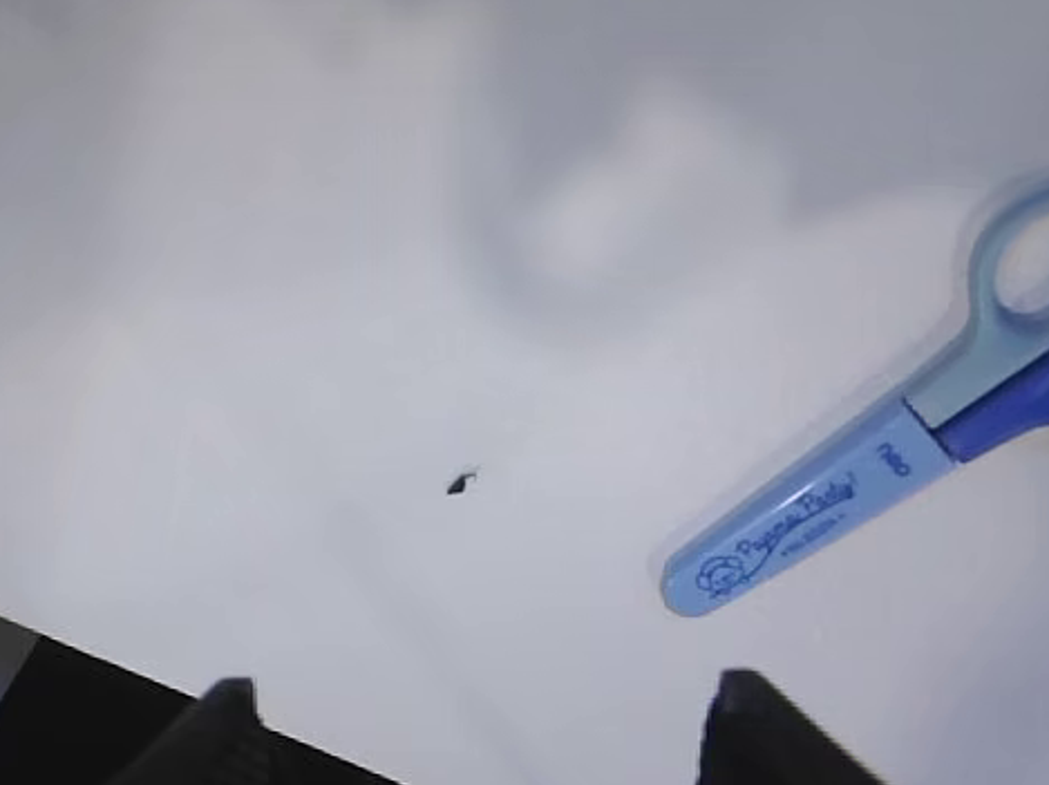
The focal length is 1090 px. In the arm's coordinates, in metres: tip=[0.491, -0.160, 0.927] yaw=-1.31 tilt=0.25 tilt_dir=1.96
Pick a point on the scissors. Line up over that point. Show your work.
Scissors: pixel (998, 383)
Where the gripper would land: (615, 330)
Gap right in the image ≈ 0.076 m
Gap up in the image ≈ -0.003 m
Image right, in the arm's axes = (cos(yaw), sin(yaw)) = (cos(-1.31), sin(-1.31)) = (0.258, -0.966)
Image up, in the arm's axes = (-sin(yaw), cos(yaw)) = (0.966, 0.258)
Move = gap right · image right + gap up · image up = 0.076 · (0.258, -0.966) + (-0.003) · (0.966, 0.258) = (0.017, -0.074) m
Target = tip + move = (0.491, -0.160) + (0.017, -0.074) = (0.508, -0.234) m
Distance to move = √(0.017² + (-0.074)²) = 0.076 m
Lined up before the move (within 0.02 m)? 0.076 ≥ 0.02, so no
